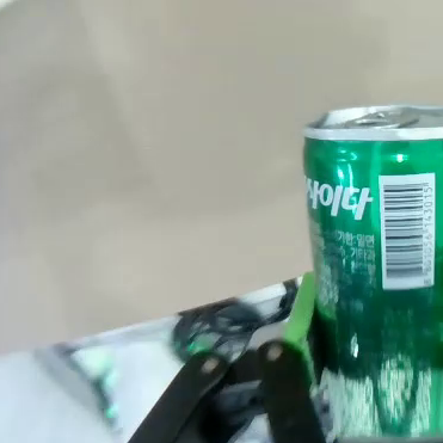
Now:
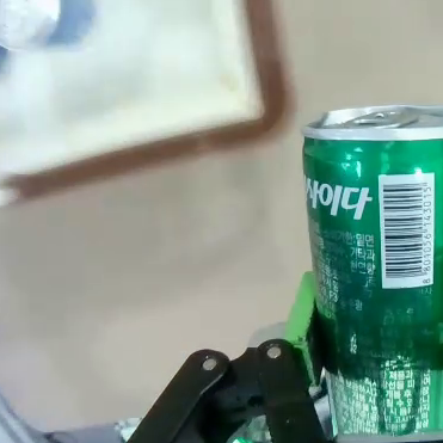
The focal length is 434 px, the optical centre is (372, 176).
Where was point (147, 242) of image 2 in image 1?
[6, 158]
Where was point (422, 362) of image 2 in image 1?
moved
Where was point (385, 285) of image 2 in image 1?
moved
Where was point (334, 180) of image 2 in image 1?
moved
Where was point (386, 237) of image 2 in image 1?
moved
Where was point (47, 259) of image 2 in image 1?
out of view
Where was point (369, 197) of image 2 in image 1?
moved
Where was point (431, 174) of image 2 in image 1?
moved
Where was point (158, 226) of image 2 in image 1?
[11, 138]
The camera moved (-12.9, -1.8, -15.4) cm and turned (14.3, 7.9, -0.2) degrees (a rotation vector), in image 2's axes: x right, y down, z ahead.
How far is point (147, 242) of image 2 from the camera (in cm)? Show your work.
In image 1: (6, 158)
Lens distortion: too large to triangulate
Estimated depth ≈ 38.0 cm
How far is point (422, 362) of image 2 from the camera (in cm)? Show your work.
In image 1: it moved, so can't triangulate
Estimated depth ≈ 11.3 cm
